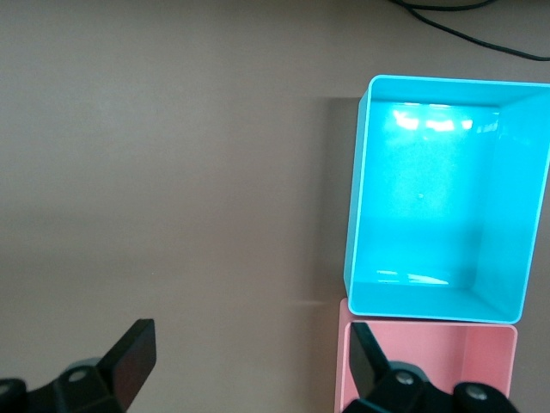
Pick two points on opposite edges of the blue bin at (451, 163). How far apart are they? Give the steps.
Physical size ≈ 31.6 cm
Edge pixels: (440, 319), (454, 79)
Size in the image = √((454 − 440)² + (319 − 79)²) = 240 px
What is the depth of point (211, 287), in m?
0.564
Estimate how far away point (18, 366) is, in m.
0.597
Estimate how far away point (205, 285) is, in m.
0.563
